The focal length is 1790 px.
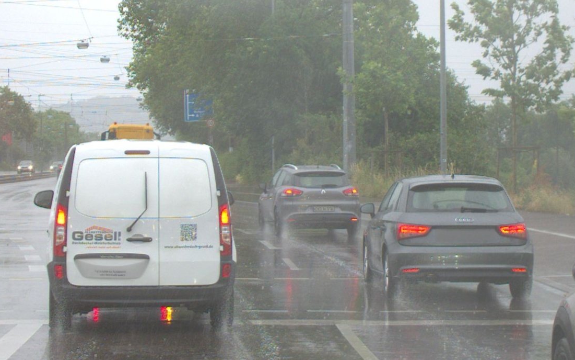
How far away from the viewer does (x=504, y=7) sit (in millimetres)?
48345

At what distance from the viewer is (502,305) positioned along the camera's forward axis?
19.8 meters

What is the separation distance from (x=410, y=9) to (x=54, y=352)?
151ft

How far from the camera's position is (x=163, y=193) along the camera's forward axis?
16018 mm

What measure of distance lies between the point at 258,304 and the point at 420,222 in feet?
6.67

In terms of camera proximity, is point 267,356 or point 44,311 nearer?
point 267,356

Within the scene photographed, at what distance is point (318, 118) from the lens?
71.2 m

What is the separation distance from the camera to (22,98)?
15869mm

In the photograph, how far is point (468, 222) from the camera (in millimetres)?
19839

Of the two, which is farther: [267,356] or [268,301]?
[268,301]

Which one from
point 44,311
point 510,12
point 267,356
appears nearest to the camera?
point 267,356

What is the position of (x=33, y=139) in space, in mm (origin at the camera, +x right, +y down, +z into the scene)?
(-2274, -361, 15935)

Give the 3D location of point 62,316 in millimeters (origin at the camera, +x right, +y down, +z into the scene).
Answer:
(-2003, 1204, 15875)

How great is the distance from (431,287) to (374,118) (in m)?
51.1

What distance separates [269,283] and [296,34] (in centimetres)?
5922

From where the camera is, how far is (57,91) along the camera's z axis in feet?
52.5

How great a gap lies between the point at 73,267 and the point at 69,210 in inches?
20.7

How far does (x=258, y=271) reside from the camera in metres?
16.1

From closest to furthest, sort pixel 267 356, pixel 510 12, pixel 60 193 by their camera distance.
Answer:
pixel 267 356, pixel 60 193, pixel 510 12

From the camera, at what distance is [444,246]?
19821 millimetres

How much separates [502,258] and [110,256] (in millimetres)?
5508

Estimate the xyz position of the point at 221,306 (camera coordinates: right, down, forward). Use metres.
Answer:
(-0.59, 1.12, 16.05)
